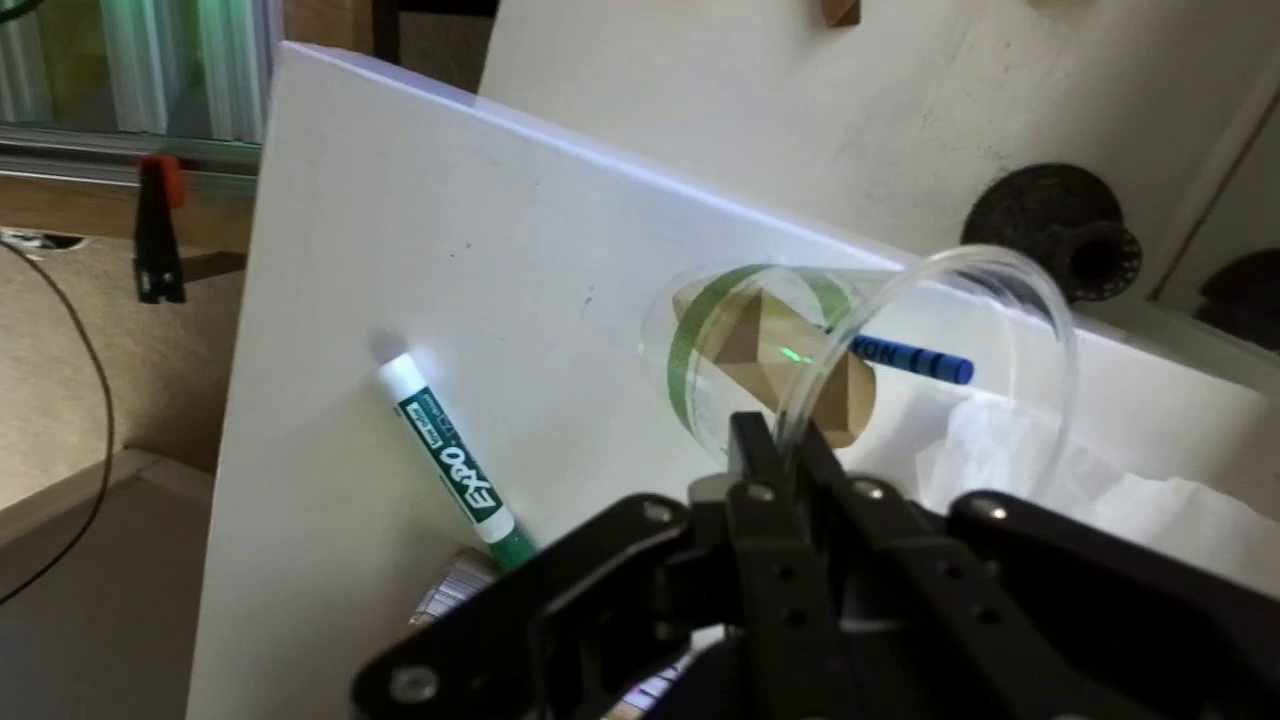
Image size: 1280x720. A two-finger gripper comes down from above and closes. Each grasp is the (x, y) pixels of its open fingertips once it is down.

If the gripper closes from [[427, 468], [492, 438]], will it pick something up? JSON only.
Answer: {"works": true}

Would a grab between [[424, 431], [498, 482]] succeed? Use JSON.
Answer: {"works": false, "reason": "too_narrow"}

